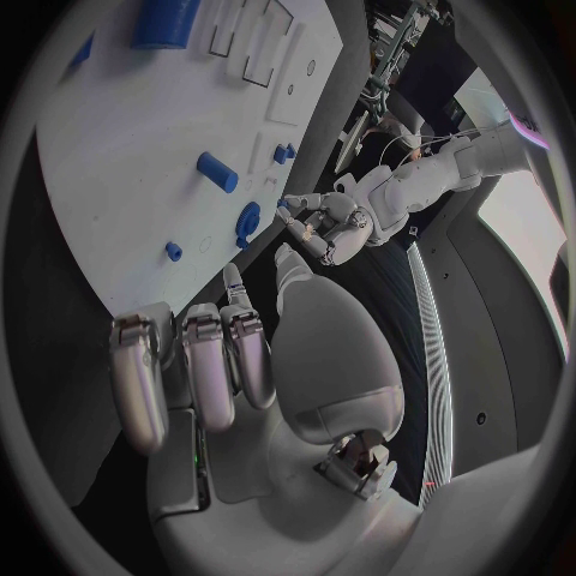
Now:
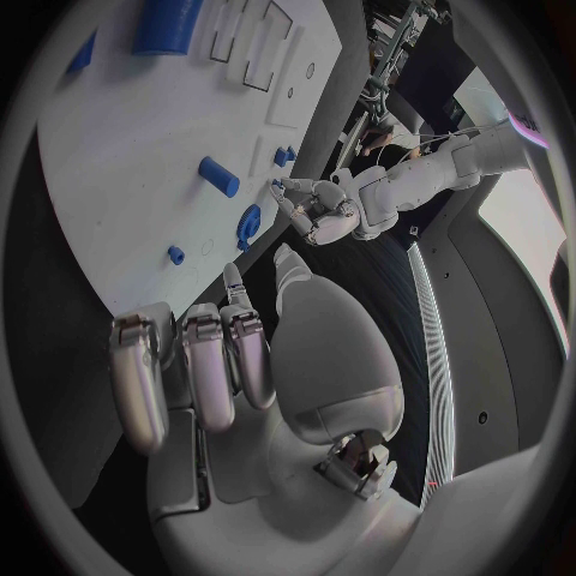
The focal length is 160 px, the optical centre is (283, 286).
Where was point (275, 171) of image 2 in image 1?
[275, 168]
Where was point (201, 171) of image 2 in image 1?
[199, 166]
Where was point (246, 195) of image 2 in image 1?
[245, 191]
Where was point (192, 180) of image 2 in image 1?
[190, 176]
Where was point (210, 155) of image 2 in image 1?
[209, 150]
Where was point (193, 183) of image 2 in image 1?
[192, 178]
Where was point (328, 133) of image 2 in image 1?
[328, 132]
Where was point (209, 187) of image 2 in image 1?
[207, 183]
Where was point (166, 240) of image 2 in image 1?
[163, 237]
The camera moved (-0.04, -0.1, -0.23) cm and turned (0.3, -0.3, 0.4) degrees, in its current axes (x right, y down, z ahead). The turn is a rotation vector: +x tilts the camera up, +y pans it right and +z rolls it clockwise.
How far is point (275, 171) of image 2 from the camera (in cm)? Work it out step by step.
In image 1: (275, 168)
Lens distortion: too large to triangulate
Depth by eye ~ 26.8 cm
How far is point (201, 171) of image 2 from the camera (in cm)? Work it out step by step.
In image 1: (199, 166)
Lens distortion: too large to triangulate
Depth by eye ~ 11.9 cm
